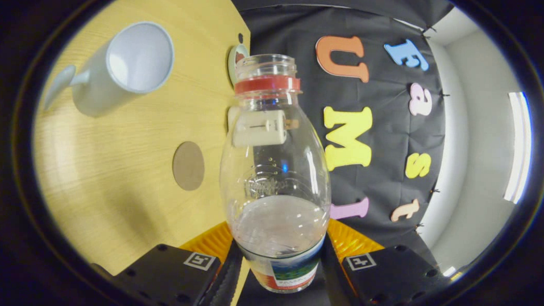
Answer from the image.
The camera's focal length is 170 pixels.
**Question:** Depth to pixel (325,73), please. Use inches. Tell me briefly.
**Answer:** The camera is 29 inches from pixel (325,73).

**Question:** Of the two, pixel (352,196) and the round brown coaster @ (188,165), which one is farther back? Tell me briefly.
**Answer:** Pixel (352,196) is more distant.

**Question:** Now determine: pixel (137,162) or pixel (232,227), which is farther from the camera? Tell me briefly.
**Answer:** It's pixel (137,162).

**Question:** Of the two, pixel (223,71) and pixel (262,263), which one is farther back? Tell me briefly.
**Answer:** The farther one is pixel (223,71).

**Question:** the camera and pixel (197,145) more than 8 inches apart?
**Answer:** yep

